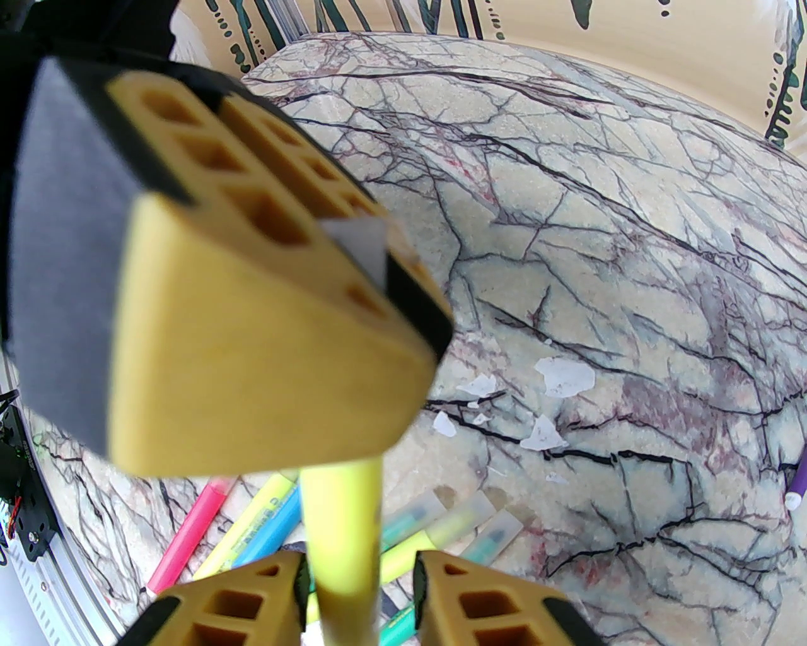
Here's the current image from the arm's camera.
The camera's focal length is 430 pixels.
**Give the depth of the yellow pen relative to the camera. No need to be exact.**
around 7 cm

